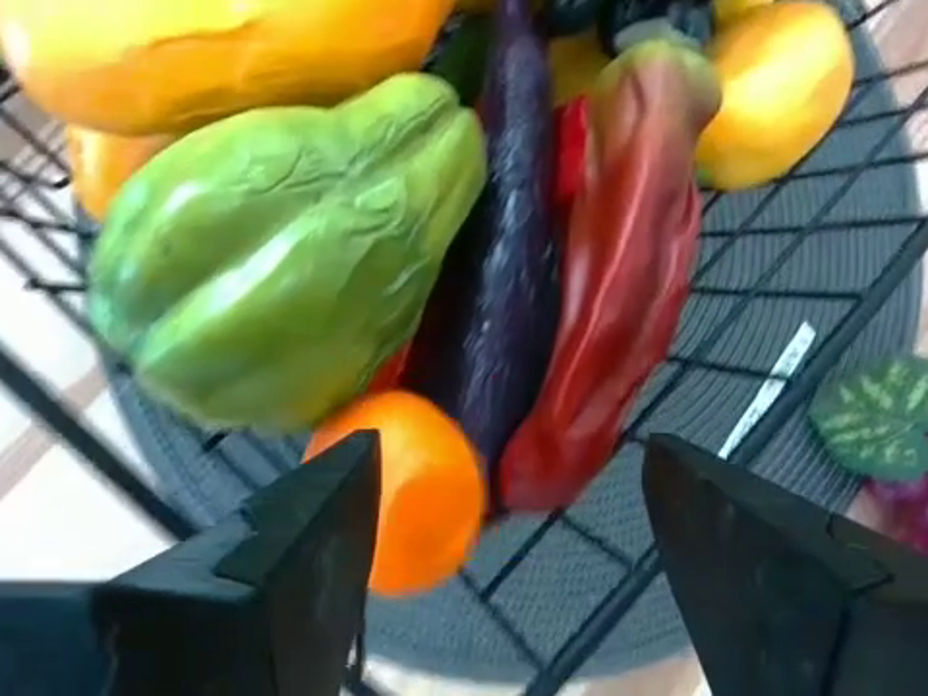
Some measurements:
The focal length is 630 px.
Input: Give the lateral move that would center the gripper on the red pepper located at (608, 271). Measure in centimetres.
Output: For the red pepper located at (608, 271): 2.2 centimetres right.
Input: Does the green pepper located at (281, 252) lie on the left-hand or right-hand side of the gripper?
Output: Left, that's it.
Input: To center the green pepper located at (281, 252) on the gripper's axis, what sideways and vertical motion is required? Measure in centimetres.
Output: In the end effector's frame, pointing the fingers straight at the green pepper located at (281, 252) calls for a shift of 4.4 centimetres left and 3.4 centimetres up.
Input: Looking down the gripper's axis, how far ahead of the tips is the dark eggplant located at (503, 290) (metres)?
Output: I'd say 0.065 metres.
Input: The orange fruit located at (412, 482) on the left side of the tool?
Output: yes
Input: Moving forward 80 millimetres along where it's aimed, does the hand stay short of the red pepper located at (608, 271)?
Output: no
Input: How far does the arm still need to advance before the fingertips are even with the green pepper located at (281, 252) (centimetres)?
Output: Approximately 1.6 centimetres.
